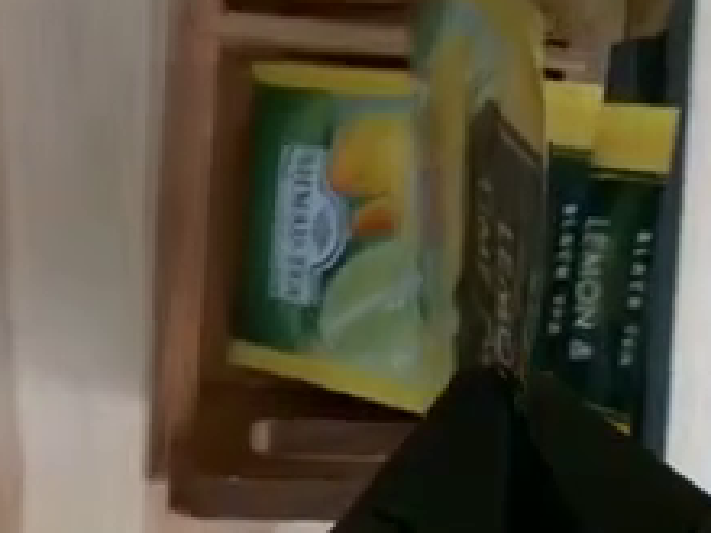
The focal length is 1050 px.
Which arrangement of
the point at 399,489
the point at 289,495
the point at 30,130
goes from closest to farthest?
1. the point at 399,489
2. the point at 289,495
3. the point at 30,130

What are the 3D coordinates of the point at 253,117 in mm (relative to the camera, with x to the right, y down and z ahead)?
(-18, -27, 193)

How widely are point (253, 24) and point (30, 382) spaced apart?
0.10 metres

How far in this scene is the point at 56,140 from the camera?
8.91 inches

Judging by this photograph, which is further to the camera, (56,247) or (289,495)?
(56,247)

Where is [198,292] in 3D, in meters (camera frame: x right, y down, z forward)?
(-0.028, 0.005, 0.190)

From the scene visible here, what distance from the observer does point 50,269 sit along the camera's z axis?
23.0cm

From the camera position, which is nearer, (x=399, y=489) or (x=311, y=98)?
(x=399, y=489)

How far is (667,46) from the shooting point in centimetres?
17.5

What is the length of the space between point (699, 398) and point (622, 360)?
0.08 m

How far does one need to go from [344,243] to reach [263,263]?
1.7 centimetres

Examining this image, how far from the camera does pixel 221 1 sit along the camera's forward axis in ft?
0.60

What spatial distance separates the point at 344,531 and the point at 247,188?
0.13 metres

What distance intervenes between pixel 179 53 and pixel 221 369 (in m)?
0.06

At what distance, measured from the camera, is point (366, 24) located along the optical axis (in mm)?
186

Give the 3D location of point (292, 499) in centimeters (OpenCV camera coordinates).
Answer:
(-1.0, 3.9, 17.7)

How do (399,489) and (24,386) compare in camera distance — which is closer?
(399,489)

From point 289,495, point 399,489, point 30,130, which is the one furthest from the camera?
point 30,130

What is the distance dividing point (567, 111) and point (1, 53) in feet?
0.39

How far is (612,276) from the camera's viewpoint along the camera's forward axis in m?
0.18

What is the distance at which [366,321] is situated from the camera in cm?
18.6

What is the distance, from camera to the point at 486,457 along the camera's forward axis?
82 mm

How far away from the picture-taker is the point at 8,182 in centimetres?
22.6
